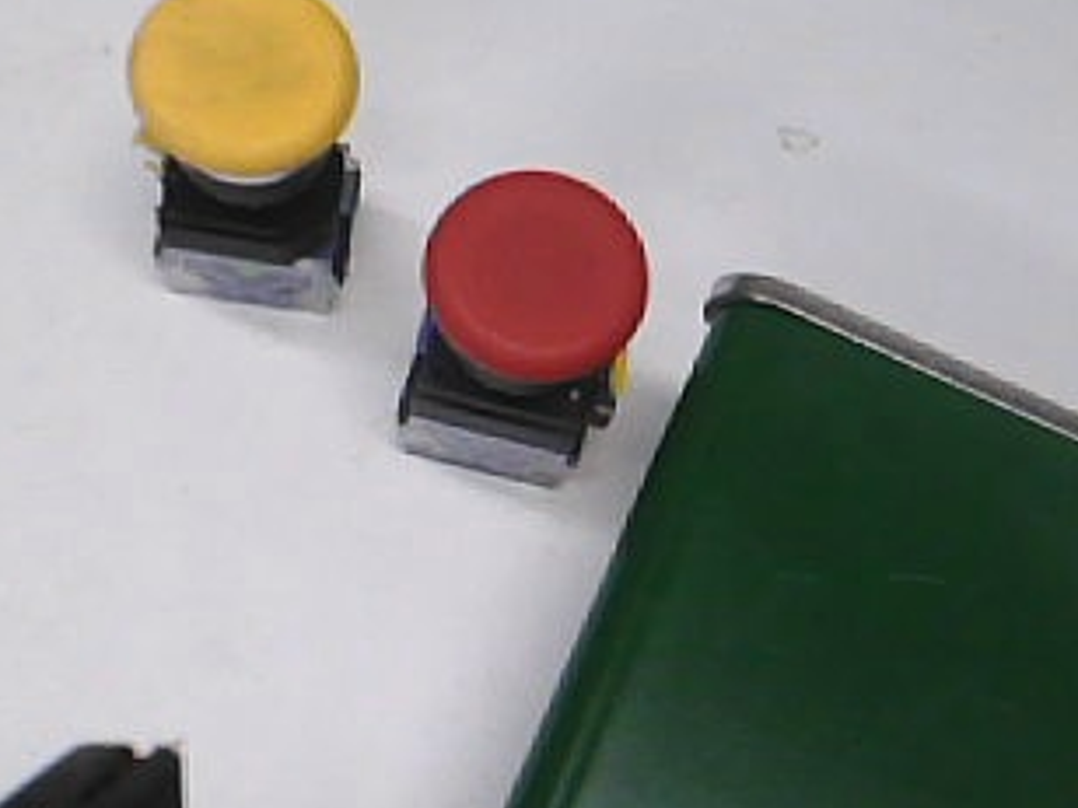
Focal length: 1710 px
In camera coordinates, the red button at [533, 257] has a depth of 28.7 centimeters.
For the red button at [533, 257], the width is 3.7 centimeters.
